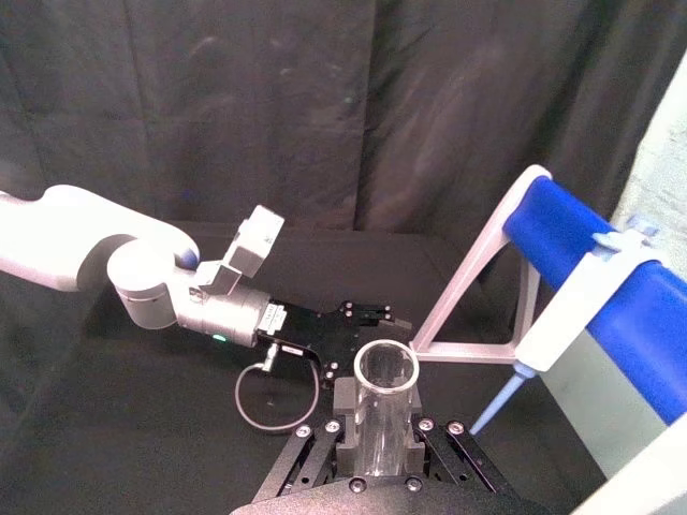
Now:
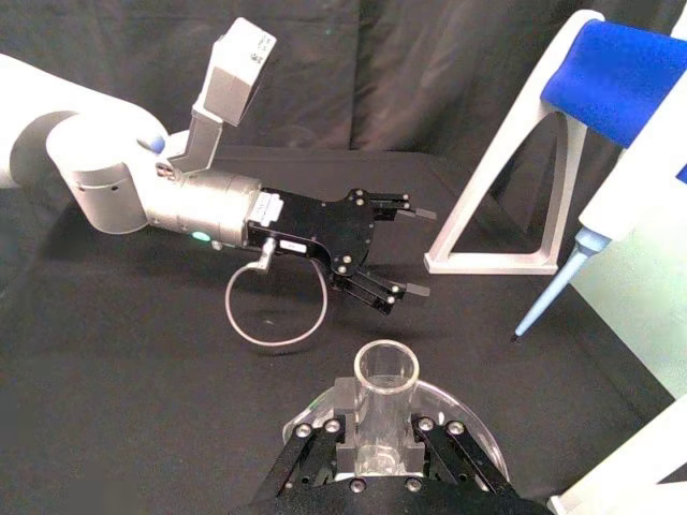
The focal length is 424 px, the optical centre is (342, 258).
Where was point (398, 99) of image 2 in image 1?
[397, 190]
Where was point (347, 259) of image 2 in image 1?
[334, 365]
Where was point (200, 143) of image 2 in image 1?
[224, 280]
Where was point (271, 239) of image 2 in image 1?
[274, 344]
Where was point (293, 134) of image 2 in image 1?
[303, 216]
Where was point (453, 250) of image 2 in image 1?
[434, 340]
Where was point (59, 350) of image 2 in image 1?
[97, 423]
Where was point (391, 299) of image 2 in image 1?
hidden
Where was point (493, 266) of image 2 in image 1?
[468, 356]
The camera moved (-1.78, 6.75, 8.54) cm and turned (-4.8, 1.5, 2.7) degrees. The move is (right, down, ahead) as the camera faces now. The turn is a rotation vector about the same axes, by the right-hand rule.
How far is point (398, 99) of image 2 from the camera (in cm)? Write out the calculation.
Match in image 1: (397, 190)
Lens distortion: small
With the camera's turn undone = (397, 190) rotated by (4.8, -1.5, -2.7) degrees = (382, 151)
Shift in y = 151 - 99 = 52 px
Pixels from centre = 151 - 258 = -107 px
Depth = (focal length * move down - pixels from centre * move ahead) / shift = (424 * 6.75 - (-107) * 8.54) / 52 = (2862 - (-913.78)) / 52 = 3775.78 / 52 = 72.6 cm
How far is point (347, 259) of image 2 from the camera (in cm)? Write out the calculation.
Match in image 1: (334, 365)
Lens distortion: small
With the camera's turn undone = (334, 365) rotated by (4.8, -1.5, -2.7) degrees = (327, 328)
Shift in y = 328 - 259 = 69 px
Pixels from centre = 328 - 258 = 70 px
Depth = (focal length * move down - pixels from centre * move ahead) / shift = (424 * 6.75 - 70 * 8.54) / 69 = (2862 - 597.8) / 69 = 2264.2 / 69 = 32.8 cm
